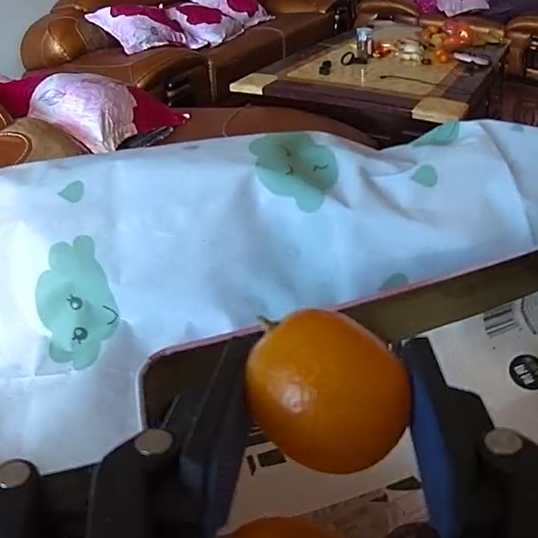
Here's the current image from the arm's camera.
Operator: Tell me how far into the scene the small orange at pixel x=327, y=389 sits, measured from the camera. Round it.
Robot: The small orange at pixel x=327, y=389 sits about 4 inches away.
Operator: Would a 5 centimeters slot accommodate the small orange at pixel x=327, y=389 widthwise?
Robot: yes
